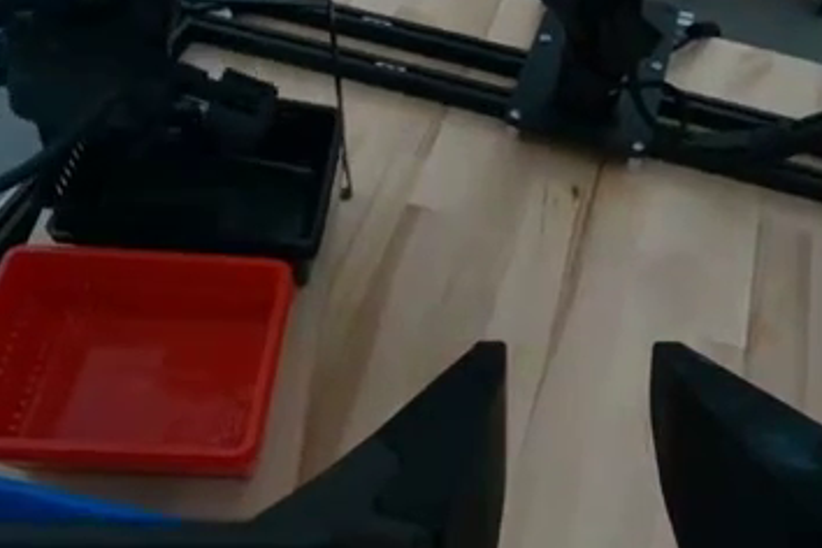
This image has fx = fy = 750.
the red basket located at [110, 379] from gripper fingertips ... 16.5 inches
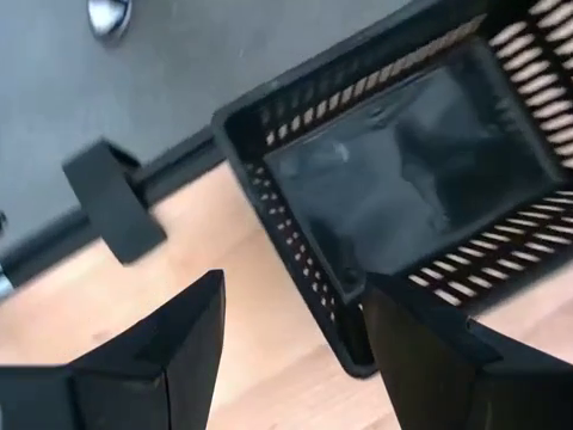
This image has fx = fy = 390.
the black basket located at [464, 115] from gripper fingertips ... 5.9 inches
